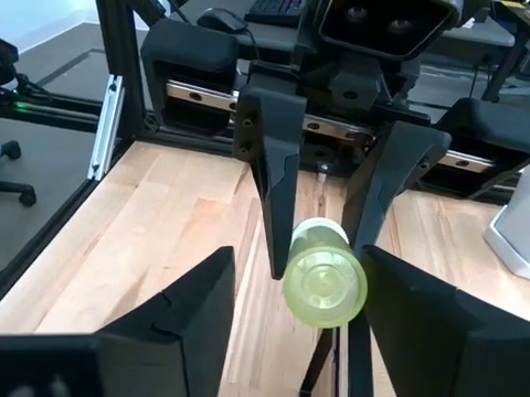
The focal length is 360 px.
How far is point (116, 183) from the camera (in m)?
0.504
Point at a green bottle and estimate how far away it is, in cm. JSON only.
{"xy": [324, 275], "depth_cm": 8.8}
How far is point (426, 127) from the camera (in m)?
0.154
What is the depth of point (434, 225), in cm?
50.0
